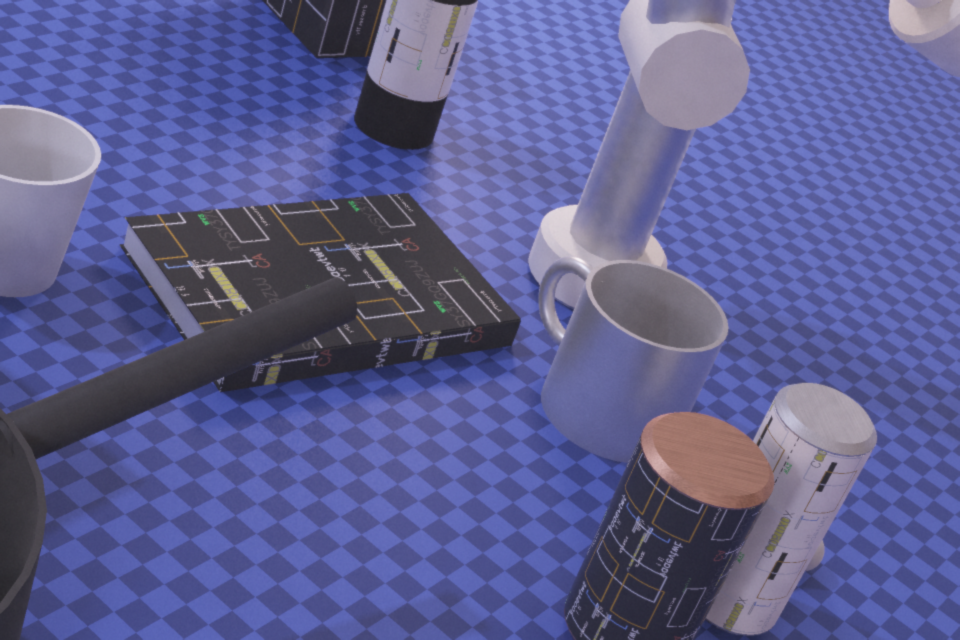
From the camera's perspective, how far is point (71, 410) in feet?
2.19

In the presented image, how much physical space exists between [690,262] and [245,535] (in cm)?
46.1

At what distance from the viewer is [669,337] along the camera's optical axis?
989mm

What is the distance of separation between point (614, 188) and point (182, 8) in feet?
1.33

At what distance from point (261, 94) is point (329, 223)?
7.50 inches

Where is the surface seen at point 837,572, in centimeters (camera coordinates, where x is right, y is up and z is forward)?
(20.1, -14.2, 92.5)

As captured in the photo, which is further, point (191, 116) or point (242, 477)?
point (191, 116)

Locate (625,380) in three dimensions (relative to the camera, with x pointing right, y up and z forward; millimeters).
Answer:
(81, -34, 917)

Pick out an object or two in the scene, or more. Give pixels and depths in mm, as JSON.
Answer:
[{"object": "can", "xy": [801, 504], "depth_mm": 802}, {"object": "mug", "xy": [622, 366], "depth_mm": 914}]

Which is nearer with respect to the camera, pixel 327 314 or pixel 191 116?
pixel 327 314

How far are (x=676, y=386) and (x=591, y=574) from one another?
6.28 inches

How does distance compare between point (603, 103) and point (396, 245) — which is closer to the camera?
point (396, 245)

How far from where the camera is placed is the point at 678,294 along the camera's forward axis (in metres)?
0.97

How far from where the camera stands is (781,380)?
1.07 meters

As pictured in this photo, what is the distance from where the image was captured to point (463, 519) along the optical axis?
868 millimetres

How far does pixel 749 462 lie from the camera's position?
0.77 metres

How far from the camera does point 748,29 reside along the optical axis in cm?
154.9

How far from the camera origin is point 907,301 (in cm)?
120.8
